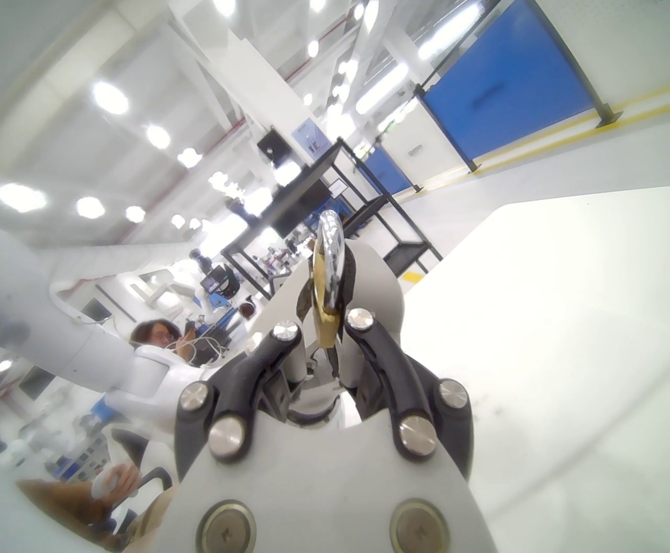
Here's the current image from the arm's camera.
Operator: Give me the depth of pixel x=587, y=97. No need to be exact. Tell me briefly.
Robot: It's about 1.6m away.
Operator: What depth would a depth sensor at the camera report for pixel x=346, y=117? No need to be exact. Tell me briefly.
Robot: Approximately 5.1m.
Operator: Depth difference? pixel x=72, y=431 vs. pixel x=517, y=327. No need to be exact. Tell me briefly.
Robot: Roughly 1.8m.
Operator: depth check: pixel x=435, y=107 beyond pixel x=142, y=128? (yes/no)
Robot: No
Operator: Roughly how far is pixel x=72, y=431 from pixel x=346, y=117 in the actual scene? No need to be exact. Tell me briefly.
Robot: ~6.2m
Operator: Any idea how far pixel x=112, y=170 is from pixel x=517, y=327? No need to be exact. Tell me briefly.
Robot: Looks like 4.8m.
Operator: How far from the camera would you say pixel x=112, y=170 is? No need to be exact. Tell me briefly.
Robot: Pixel x=112, y=170 sits about 3.4m away.
